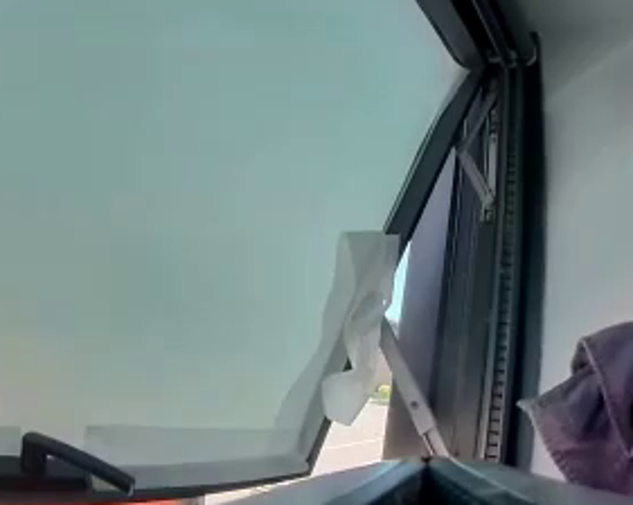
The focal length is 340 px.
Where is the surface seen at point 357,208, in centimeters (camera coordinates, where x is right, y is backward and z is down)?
(5.8, -51.1, -6.6)

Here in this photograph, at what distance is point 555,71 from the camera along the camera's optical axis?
1.588 feet

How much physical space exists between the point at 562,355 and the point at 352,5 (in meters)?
0.542

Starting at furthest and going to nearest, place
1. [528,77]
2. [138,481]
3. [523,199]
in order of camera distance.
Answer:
[528,77] → [523,199] → [138,481]

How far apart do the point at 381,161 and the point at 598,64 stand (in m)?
0.425

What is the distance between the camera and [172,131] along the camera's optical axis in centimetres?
35.3

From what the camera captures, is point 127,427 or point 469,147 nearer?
point 127,427

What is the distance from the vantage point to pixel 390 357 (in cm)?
48.2

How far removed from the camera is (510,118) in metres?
0.459

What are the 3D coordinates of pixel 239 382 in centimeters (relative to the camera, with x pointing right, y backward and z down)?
(-10.7, -44.6, 16.7)

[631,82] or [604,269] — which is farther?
[631,82]

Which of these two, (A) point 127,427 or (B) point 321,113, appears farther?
(B) point 321,113

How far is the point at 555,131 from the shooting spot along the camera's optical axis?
44.6 cm

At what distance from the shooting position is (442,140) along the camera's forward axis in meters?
0.533

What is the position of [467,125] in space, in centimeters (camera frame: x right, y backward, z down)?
(24.6, -53.6, -22.8)

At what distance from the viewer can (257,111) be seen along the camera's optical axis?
0.398 m

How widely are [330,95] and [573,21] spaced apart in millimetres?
488

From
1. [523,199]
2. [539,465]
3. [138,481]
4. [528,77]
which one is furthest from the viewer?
[528,77]

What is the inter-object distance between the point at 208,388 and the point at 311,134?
0.344 meters

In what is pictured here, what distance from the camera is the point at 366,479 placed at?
0.082m

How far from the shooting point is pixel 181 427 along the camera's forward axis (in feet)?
1.323

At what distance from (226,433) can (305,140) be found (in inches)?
15.73

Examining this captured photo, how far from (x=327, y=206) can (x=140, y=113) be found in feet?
0.822
